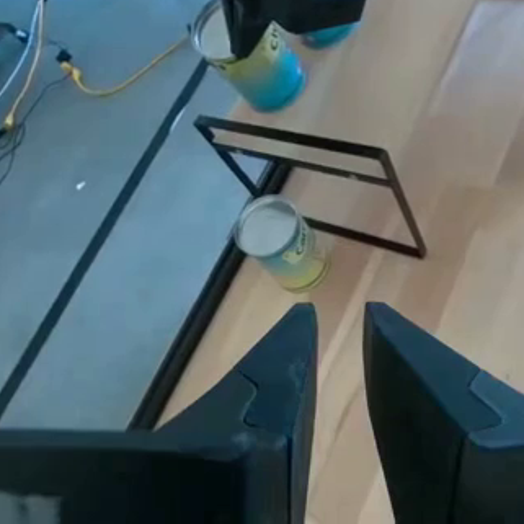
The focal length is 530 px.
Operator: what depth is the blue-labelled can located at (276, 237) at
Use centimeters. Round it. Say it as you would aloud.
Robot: Fifty-one centimetres
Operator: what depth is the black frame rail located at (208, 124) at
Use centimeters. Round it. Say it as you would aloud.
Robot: Fifty-one centimetres
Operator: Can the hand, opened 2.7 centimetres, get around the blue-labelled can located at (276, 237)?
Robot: No
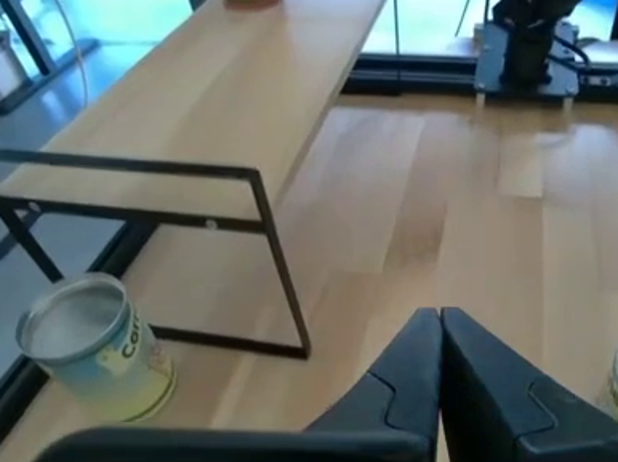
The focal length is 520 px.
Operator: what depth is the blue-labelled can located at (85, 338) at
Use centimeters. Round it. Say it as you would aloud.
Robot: Thirty-three centimetres
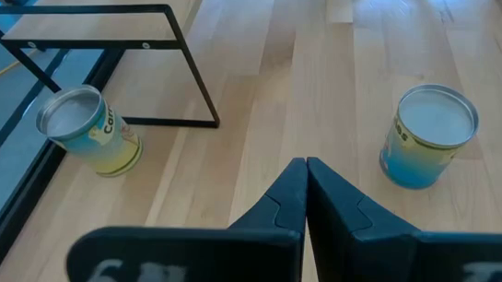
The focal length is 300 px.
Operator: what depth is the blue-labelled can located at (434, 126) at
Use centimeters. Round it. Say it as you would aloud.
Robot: Twenty-six centimetres
